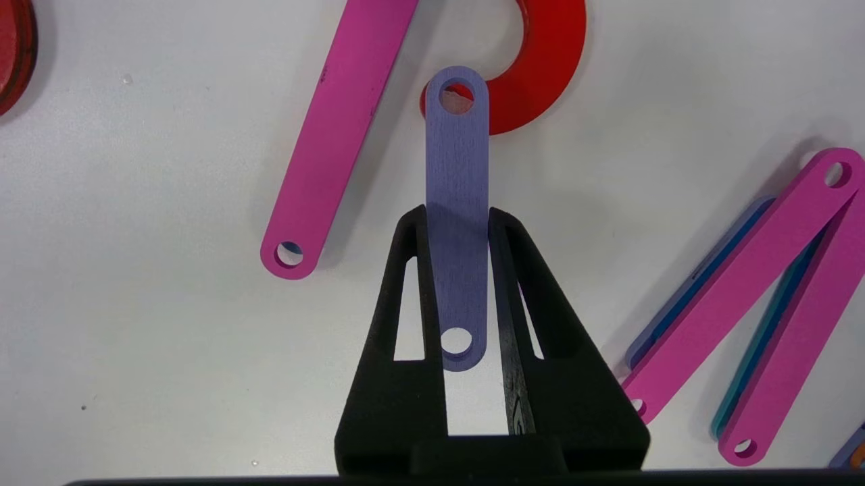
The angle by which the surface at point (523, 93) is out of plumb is 87 degrees.
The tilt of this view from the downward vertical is 15 degrees.
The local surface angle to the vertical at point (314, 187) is 88 degrees.
